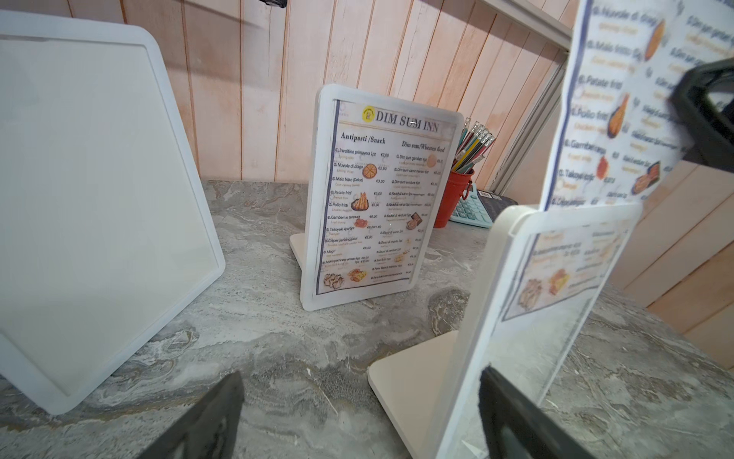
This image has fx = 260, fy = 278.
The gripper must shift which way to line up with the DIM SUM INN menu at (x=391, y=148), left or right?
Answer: right
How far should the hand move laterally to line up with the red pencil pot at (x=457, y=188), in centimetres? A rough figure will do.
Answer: 18 cm right
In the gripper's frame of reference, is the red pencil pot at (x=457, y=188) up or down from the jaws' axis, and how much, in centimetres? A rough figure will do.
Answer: 6 cm down
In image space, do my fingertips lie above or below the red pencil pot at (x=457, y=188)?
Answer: below
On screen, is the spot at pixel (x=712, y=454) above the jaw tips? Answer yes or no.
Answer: no
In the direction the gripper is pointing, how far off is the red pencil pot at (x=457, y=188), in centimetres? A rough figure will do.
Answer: 40 cm
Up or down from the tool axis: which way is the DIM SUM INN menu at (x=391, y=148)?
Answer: up
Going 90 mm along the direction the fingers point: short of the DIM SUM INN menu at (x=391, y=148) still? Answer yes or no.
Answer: yes
